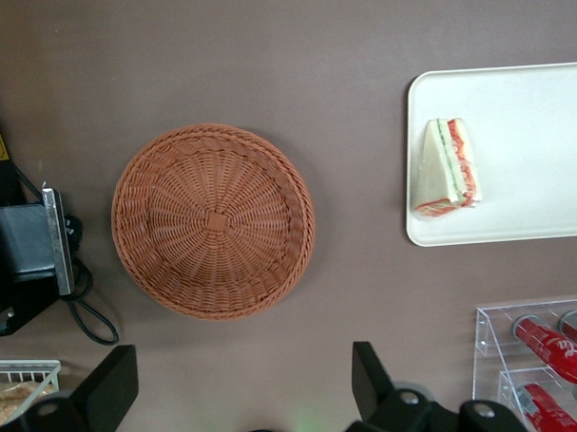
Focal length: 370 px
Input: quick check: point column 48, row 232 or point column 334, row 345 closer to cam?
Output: point column 48, row 232
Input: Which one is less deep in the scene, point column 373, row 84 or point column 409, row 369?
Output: point column 373, row 84
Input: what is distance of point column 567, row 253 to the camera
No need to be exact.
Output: 24 inches
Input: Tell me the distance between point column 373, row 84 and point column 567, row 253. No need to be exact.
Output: 17 inches
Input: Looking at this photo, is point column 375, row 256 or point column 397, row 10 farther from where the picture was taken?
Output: point column 375, row 256
